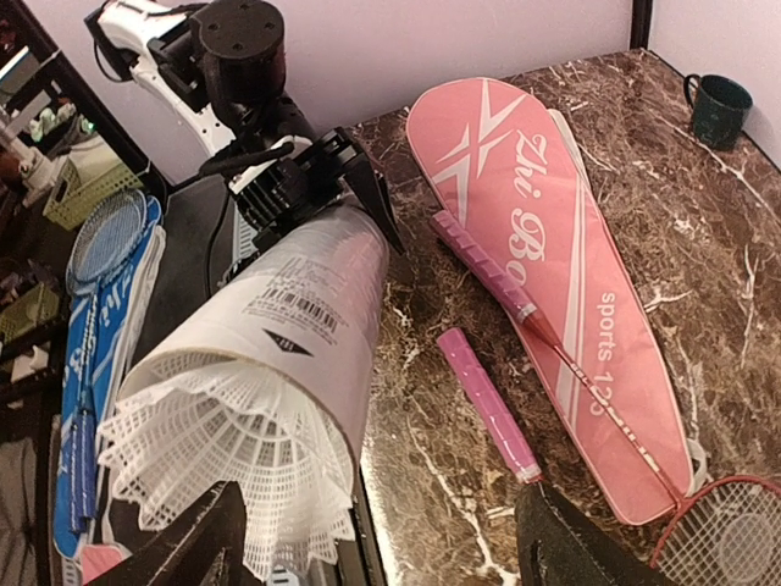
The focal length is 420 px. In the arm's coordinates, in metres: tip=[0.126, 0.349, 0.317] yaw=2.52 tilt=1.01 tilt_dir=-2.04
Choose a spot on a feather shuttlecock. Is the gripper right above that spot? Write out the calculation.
Feather shuttlecock: pixel (232, 452)
Where the gripper would land: (462, 513)
Error right in the picture ≈ -0.044 m
Error up in the picture ≈ 0.014 m
Picture right, in the arm's axes = (cos(yaw), sin(yaw)) = (cos(2.52), sin(2.52)) = (-0.813, 0.582)
Picture up, in the arm's axes = (-sin(yaw), cos(yaw)) = (-0.582, -0.813)
Move = error right × picture right + error up × picture up = -0.044 × (-0.813, 0.582) + 0.014 × (-0.582, -0.813) = (0.028, -0.037) m
New position = tip + move = (0.126, 0.349) + (0.028, -0.037) = (0.154, 0.312) m
Distance to move = √(0.028² + (-0.037)²) = 0.046 m
Lined up (within 0.02 m)? 0.046 ≥ 0.02, so no
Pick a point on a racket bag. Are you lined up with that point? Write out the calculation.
Racket bag: pixel (561, 244)
Where the gripper would land: (462, 513)
Error right in the picture ≈ 0.142 m
Error up in the picture ≈ 0.275 m
Picture right, in the arm's axes = (cos(yaw), sin(yaw)) = (cos(2.52), sin(2.52)) = (-0.813, 0.582)
Picture up, in the arm's axes = (-sin(yaw), cos(yaw)) = (-0.582, -0.813)
Move = error right × picture right + error up × picture up = 0.142 × (-0.813, 0.582) + 0.275 × (-0.582, -0.813) = (-0.275, -0.141) m
New position = tip + move = (0.126, 0.349) + (-0.275, -0.141) = (-0.149, 0.208) m
Distance to move = √((-0.275)² + (-0.141)²) = 0.309 m
Lined up (within 0.02 m)? 0.309 ≥ 0.02, so no
